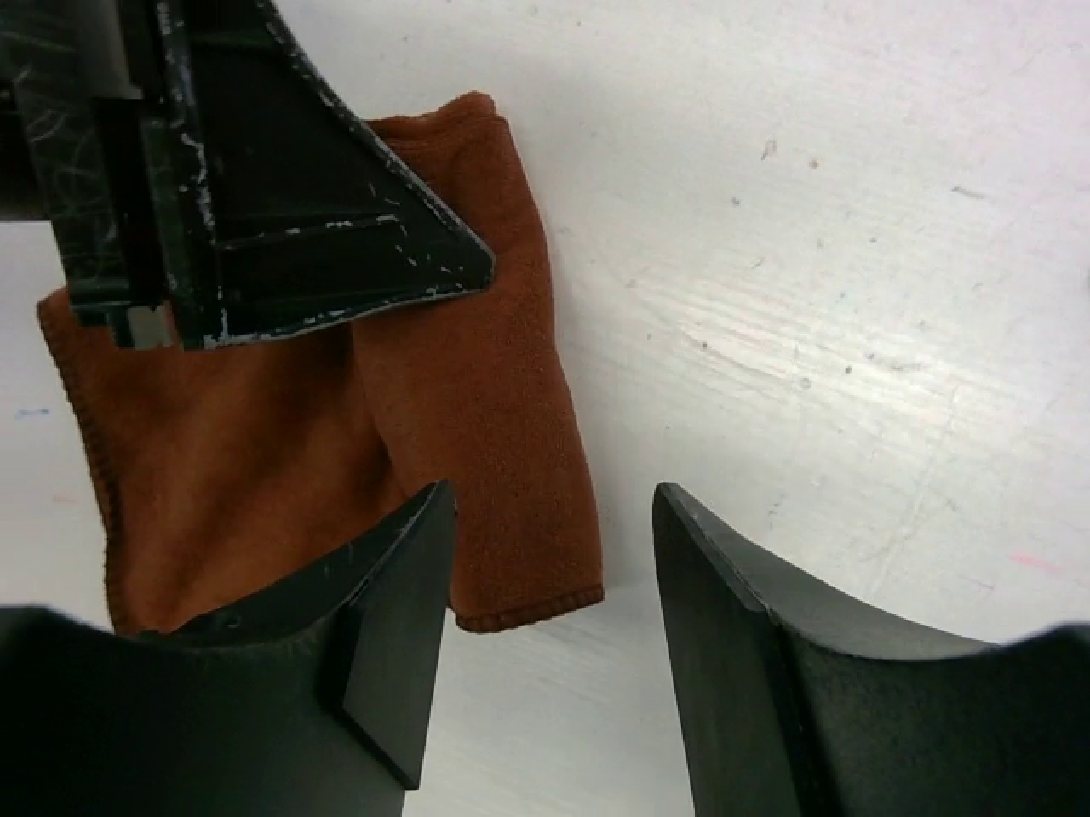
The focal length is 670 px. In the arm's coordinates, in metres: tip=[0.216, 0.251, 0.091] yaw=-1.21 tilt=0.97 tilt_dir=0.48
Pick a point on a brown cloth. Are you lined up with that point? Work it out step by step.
Brown cloth: at (240, 460)
Going straight down, the gripper lands at: (583, 494)
Error right in the picture ≈ -0.120 m
Error up in the picture ≈ 0.011 m
Picture right, in the arm's axes = (cos(yaw), sin(yaw)) = (cos(-1.21), sin(-1.21)) = (0.353, -0.936)
Picture up, in the arm's axes = (-sin(yaw), cos(yaw)) = (0.936, 0.353)
Move = error right × picture right + error up × picture up = -0.120 × (0.353, -0.936) + 0.011 × (0.936, 0.353) = (-0.032, 0.116) m
Goal = tip + move = (0.216, 0.251) + (-0.032, 0.116) = (0.184, 0.367) m
Length of the move = √((-0.032)² + 0.116²) = 0.120 m
Lined up (within 0.02 m)? 0.120 ≥ 0.02, so no
